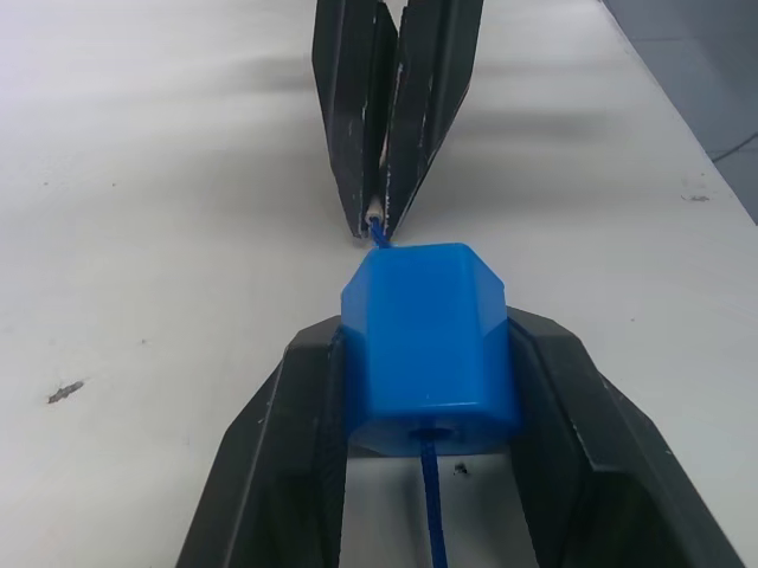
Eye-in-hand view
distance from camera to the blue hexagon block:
8 cm
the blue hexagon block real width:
3 cm
